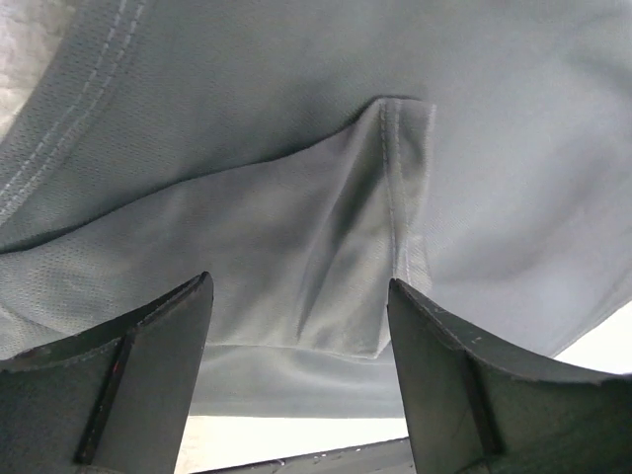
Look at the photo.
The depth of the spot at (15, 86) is 9.6 cm.
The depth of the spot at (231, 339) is 18.2 cm.
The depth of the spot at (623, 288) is 42.5 cm.
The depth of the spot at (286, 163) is 14.1 cm.
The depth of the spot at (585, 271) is 34.0 cm.
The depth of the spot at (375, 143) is 15.0 cm.
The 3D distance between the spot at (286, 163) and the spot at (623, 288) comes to 46.1 cm.
